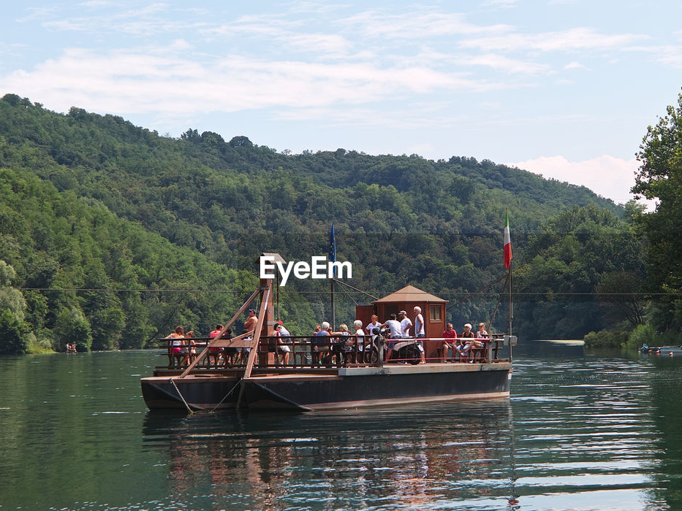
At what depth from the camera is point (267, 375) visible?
3137 cm

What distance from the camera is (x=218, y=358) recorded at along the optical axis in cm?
3435

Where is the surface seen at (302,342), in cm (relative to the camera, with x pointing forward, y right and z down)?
(3100, -117, 265)

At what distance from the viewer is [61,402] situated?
39507mm

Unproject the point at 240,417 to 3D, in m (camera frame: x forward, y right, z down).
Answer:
(29.85, -2.92, 4.75)

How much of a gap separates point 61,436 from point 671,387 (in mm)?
24501

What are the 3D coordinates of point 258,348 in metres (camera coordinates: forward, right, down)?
(31.66, -2.55, 2.89)

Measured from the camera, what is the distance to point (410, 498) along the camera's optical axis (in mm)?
16565

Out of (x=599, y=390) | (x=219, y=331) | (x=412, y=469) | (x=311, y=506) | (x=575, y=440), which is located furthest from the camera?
(x=599, y=390)

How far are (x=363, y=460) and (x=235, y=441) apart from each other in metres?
4.74

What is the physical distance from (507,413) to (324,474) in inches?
499

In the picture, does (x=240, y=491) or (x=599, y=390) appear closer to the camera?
(x=240, y=491)

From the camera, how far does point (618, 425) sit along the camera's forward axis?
26.7m

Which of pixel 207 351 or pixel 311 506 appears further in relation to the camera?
pixel 207 351

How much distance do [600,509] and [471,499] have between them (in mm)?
2096

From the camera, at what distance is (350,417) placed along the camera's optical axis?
2893cm

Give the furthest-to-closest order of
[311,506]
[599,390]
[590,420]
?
1. [599,390]
2. [590,420]
3. [311,506]

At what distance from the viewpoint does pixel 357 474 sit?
753 inches

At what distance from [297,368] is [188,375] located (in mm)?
3417

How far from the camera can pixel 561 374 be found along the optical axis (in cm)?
5342

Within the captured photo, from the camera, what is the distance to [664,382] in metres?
43.5

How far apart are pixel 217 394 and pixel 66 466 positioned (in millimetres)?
10209
